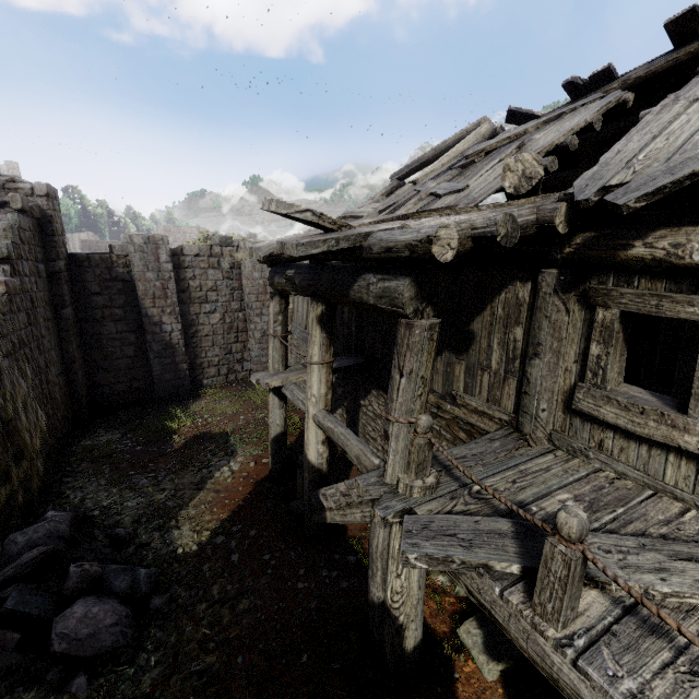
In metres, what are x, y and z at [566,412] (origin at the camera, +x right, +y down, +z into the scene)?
(2.75, 0.80, 4.43)

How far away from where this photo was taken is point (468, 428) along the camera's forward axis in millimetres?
5754

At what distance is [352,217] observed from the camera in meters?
10.4

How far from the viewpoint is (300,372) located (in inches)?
288

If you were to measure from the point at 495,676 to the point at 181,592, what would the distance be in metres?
4.54

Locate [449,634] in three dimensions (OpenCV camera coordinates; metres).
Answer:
(1.33, 3.79, 4.66)

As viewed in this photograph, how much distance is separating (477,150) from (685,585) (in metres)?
7.62

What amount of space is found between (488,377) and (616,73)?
7.74 meters

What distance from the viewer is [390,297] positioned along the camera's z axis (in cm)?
368

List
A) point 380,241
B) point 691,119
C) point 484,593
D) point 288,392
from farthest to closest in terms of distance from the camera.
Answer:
point 288,392 → point 691,119 → point 380,241 → point 484,593

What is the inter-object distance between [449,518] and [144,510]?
6.98 m

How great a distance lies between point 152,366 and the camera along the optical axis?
536 inches

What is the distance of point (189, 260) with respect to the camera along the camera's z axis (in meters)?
14.2

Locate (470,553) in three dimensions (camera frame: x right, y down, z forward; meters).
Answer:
(0.98, 1.65, 2.83)

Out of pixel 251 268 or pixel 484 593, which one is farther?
pixel 251 268

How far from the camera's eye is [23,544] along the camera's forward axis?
5578 millimetres

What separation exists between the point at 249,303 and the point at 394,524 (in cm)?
1364

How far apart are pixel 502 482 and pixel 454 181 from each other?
573 centimetres

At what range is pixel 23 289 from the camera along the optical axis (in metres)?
8.72

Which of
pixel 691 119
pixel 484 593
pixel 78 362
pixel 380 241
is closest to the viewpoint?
pixel 484 593

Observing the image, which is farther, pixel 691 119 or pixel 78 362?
pixel 78 362

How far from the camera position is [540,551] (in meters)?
2.81

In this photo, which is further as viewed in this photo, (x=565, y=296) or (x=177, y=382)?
(x=177, y=382)
